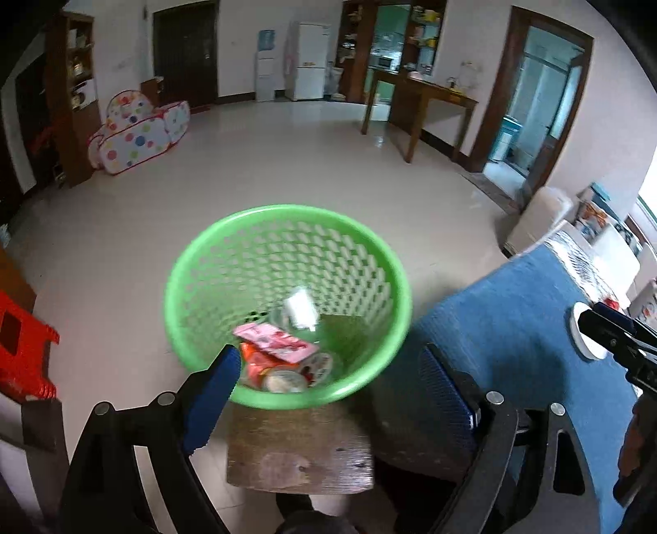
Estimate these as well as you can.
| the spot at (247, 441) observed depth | 343 mm |
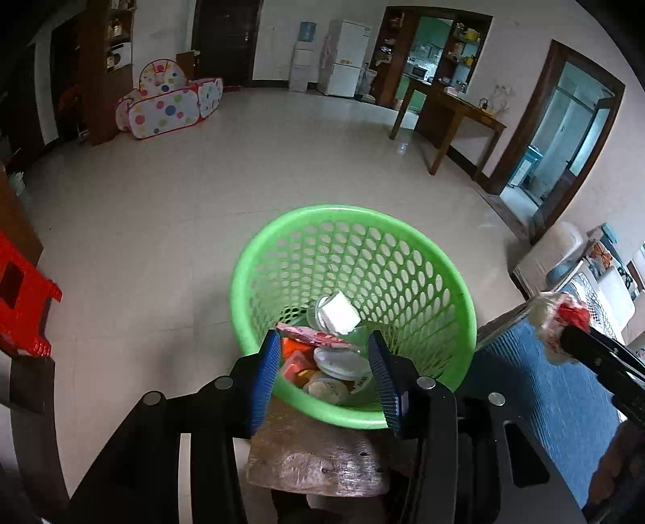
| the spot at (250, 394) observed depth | 72 mm |
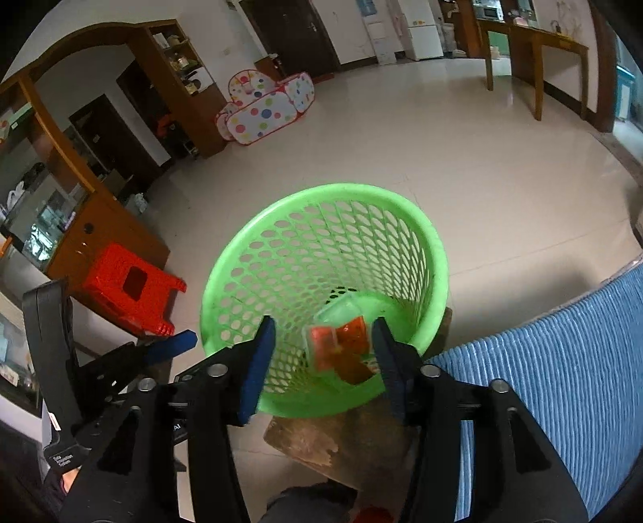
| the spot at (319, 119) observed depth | 2106 mm |
